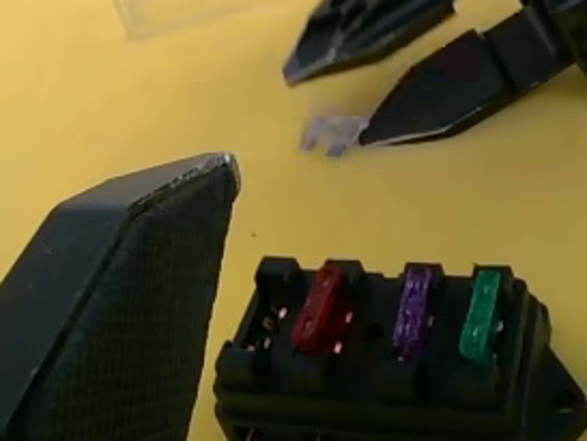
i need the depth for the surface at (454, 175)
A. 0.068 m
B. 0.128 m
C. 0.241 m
C
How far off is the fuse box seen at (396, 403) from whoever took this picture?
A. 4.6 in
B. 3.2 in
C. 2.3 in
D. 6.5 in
D
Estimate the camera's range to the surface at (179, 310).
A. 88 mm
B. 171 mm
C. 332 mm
A
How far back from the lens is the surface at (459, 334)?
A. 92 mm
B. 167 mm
B
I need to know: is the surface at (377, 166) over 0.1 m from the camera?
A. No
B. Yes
B
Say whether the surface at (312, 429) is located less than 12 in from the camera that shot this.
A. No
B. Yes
B
